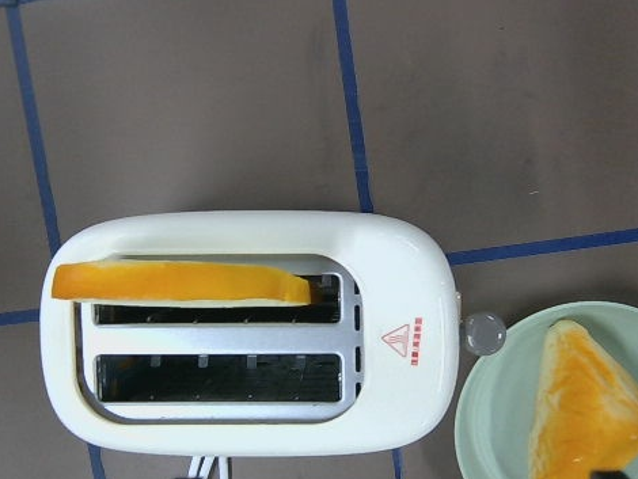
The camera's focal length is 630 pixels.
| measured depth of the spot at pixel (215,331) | 33.0 cm |
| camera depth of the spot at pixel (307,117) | 47.4 cm |
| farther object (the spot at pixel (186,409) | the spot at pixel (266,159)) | the spot at pixel (266,159) |
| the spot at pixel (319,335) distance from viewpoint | 32.5 cm |
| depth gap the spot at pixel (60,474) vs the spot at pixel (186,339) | 18.9 cm |
